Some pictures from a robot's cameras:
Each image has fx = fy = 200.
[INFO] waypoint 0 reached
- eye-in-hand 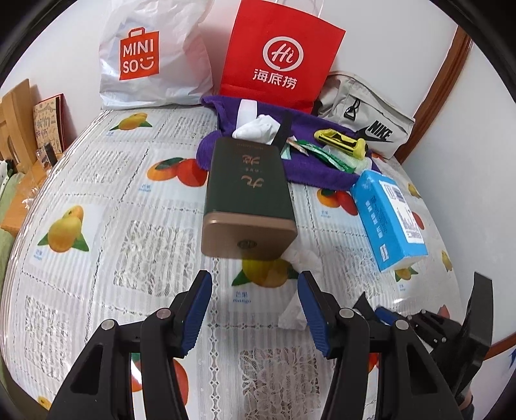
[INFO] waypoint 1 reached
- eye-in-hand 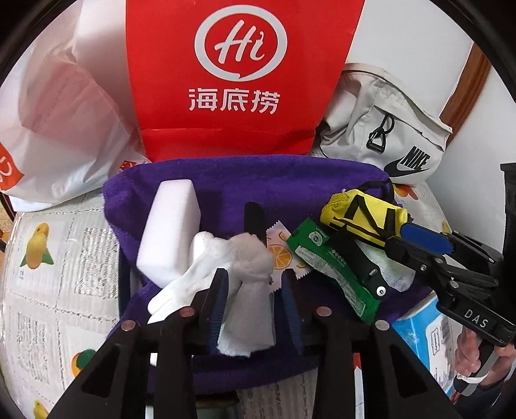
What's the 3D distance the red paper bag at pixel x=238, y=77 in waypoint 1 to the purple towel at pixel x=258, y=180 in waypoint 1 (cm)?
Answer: 12.0 cm.
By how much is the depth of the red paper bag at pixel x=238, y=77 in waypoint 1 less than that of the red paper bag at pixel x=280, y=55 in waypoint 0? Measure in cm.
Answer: 14.3 cm.
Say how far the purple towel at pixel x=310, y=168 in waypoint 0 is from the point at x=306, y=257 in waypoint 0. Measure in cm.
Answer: 13.5 cm.
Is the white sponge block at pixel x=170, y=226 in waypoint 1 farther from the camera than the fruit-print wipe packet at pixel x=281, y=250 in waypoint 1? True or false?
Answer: False.
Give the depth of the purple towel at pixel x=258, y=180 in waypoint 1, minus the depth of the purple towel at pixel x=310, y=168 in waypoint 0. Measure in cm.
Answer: -4.1 cm.
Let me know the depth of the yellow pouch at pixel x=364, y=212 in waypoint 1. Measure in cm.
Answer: 19.6 cm.
